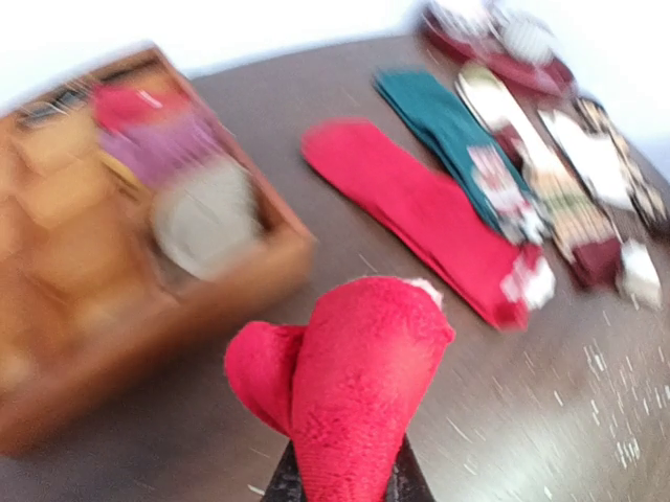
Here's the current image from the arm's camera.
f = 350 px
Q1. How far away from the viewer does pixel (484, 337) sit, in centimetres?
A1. Roughly 24.1 cm.

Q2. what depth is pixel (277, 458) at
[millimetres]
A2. It's roughly 183 mm from the lens.

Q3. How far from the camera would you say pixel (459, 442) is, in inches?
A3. It's 7.9 in away.

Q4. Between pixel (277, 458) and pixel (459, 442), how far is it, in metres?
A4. I'd say 0.115 m.

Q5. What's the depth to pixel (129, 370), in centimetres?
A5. Maybe 17.8 cm.

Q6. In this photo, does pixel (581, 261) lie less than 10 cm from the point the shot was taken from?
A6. no

